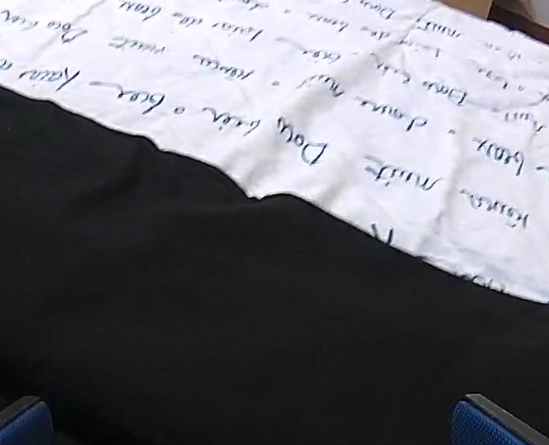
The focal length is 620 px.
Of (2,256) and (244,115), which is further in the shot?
(244,115)

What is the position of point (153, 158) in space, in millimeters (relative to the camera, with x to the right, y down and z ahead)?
(-59, -32, 301)

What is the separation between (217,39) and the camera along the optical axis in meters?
0.44

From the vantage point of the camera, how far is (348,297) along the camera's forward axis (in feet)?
0.82

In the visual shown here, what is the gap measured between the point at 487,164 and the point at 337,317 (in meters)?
0.18

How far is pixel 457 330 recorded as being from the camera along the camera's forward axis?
0.815 ft

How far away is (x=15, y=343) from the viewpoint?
0.20 meters

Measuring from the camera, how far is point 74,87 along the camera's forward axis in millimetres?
361

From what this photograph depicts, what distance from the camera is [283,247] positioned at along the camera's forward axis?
0.26 meters

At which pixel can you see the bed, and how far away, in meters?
[427,101], 0.421 meters

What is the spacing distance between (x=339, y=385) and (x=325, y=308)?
1.42 inches

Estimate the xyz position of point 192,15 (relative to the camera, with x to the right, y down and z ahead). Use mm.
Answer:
(-64, -166, 472)

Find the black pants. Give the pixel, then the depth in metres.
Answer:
(111, 282), 0.225 metres

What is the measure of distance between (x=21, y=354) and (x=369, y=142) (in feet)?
0.78

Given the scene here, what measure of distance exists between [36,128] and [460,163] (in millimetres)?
243

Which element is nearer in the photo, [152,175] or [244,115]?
[152,175]

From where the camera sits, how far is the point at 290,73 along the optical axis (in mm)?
416

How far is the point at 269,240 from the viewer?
0.27m

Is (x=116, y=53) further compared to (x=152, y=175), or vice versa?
(x=116, y=53)
